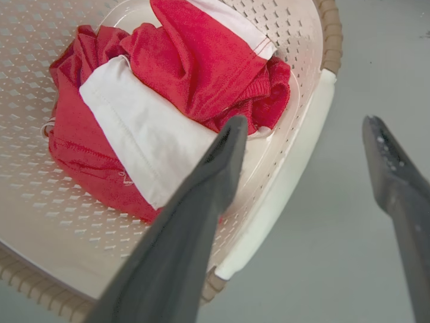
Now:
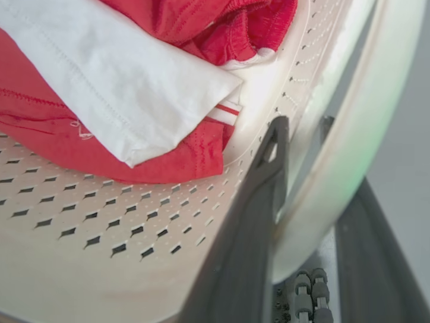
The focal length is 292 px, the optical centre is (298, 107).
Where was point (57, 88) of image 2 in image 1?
moved
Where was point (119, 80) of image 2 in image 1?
moved
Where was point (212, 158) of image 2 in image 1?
out of view
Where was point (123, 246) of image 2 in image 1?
out of view
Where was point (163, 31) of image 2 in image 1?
moved
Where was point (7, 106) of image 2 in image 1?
moved
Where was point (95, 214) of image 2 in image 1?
out of view
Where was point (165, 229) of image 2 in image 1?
out of view
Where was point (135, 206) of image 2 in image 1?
out of view
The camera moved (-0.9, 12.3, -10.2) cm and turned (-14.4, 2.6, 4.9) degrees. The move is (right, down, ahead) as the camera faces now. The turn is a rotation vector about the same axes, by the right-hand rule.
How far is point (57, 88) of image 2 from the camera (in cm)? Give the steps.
Match in image 1: it moved, so can't triangulate
Depth by eye ≈ 16.9 cm
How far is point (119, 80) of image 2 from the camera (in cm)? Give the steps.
Match in image 1: it moved, so can't triangulate
Depth by eye ≈ 17.7 cm
